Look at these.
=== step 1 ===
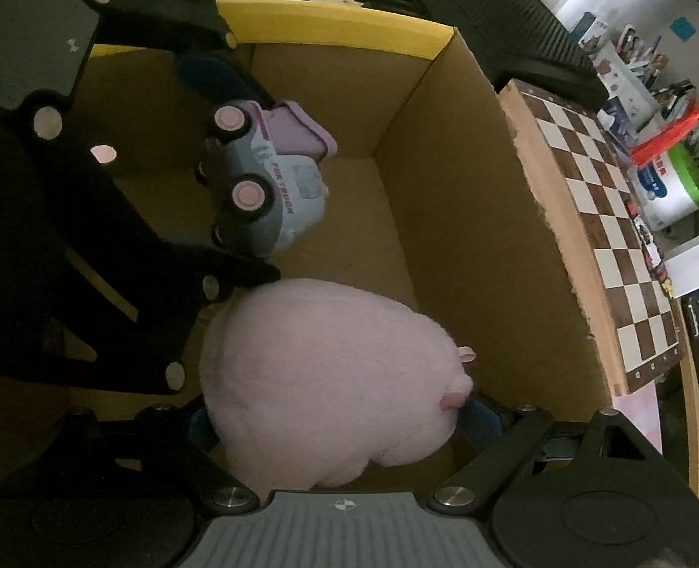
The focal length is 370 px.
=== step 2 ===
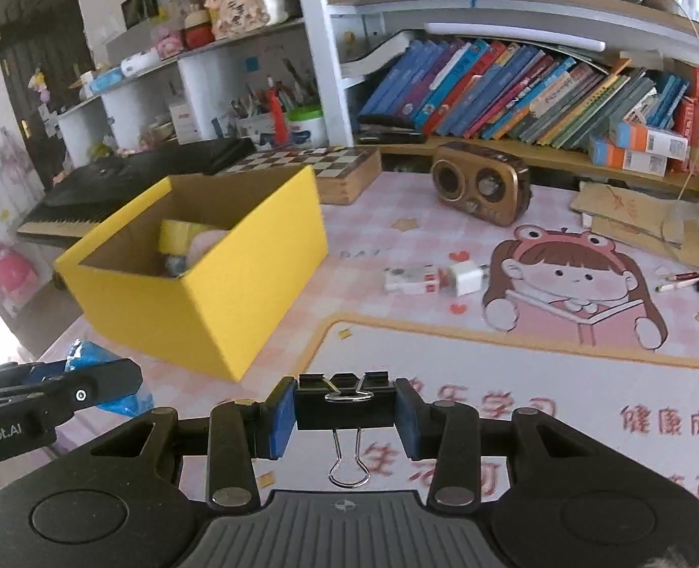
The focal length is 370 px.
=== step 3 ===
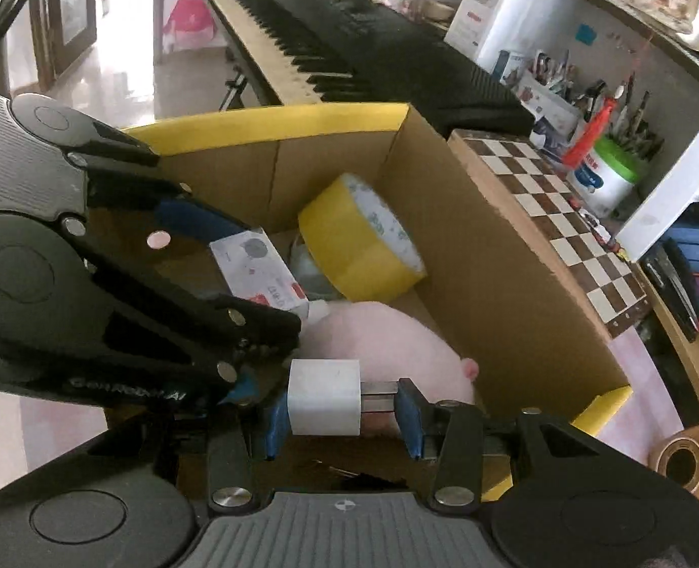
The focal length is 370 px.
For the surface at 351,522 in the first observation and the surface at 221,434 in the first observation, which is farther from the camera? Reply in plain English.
Of the surface at 351,522 in the first observation and the surface at 221,434 in the first observation, the camera is farther from the surface at 221,434 in the first observation.
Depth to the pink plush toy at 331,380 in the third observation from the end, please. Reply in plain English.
The distance from the camera to the pink plush toy at 331,380 in the third observation from the end is 10.3cm.
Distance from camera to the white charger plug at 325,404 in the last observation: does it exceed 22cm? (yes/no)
no
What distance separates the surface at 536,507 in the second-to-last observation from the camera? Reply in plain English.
The z-distance from the camera to the surface at 536,507 in the second-to-last observation is 4.8cm.
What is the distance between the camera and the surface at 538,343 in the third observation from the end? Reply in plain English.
The surface at 538,343 in the third observation from the end has a depth from the camera of 13.2cm.
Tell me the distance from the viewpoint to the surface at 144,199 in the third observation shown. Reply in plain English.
From the lens, the surface at 144,199 in the third observation shown is about 14.0cm away.
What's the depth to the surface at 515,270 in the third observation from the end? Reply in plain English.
The z-distance from the camera to the surface at 515,270 in the third observation from the end is 14.1cm.
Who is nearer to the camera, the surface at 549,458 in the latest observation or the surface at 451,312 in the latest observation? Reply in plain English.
Of the surface at 549,458 in the latest observation and the surface at 451,312 in the latest observation, the lower depth value goes to the surface at 549,458 in the latest observation.
